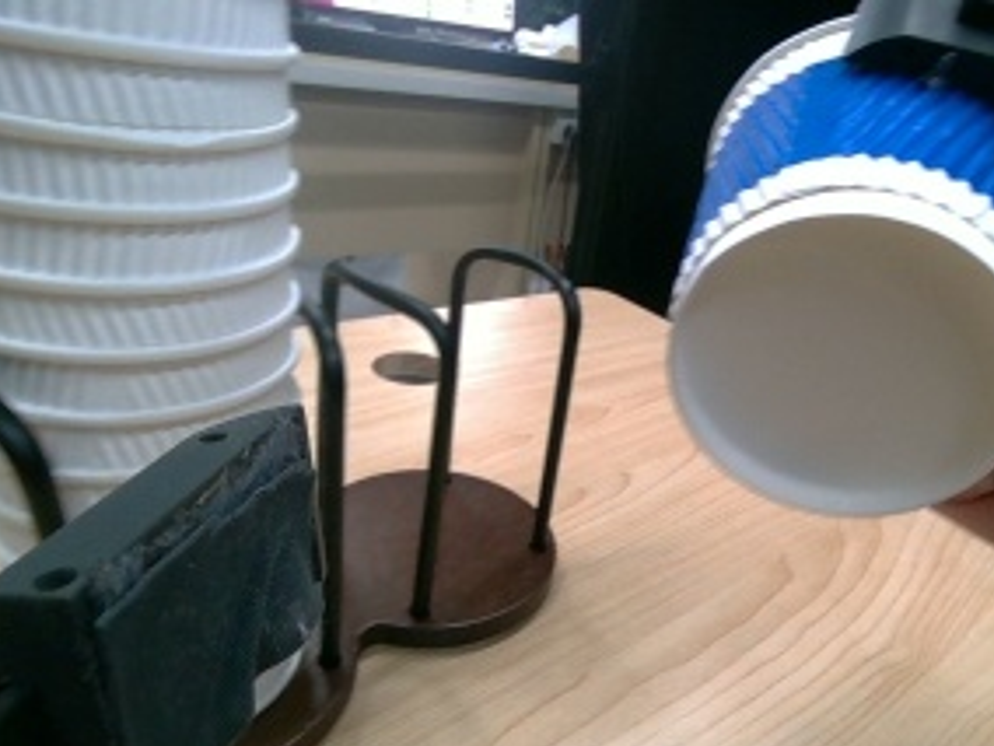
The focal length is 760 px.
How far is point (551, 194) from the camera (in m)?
1.900
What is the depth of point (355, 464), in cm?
38.1
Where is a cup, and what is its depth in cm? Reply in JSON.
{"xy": [859, 344], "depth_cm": 11.3}
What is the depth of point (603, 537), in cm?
36.5
